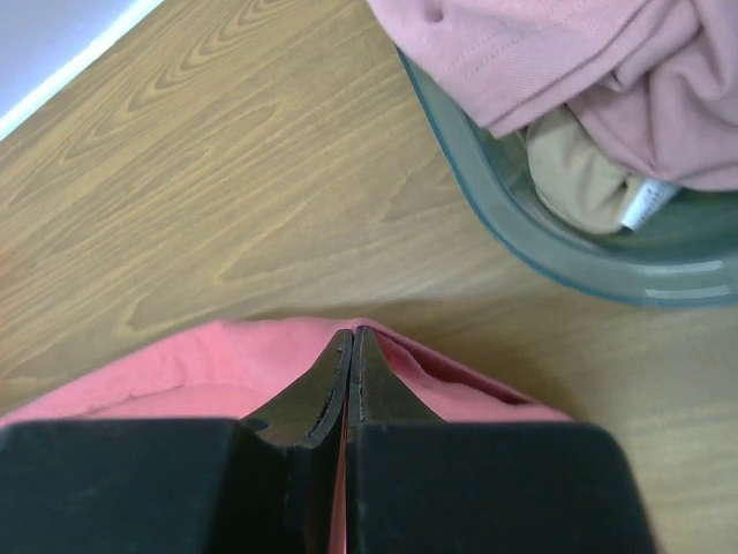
[request] Depth of the spot at pixel (46, 342) minus depth of the spot at pixel (466, 450)?
A) 8.9 inches B) 15.2 inches
[reply] B
[request] Of the two, the spot at pixel (51, 269) and the spot at pixel (333, 252), which one is farther back?
A) the spot at pixel (333, 252) B) the spot at pixel (51, 269)
[reply] B
[request] What's the depth of the spot at pixel (358, 196) in this frame?
A) 24.5 inches B) 11.1 inches C) 16.5 inches
[reply] B
[request] Let me know whether the spot at pixel (69, 329) is farther from the camera than 9.2 inches.
A) Yes B) No
[reply] A
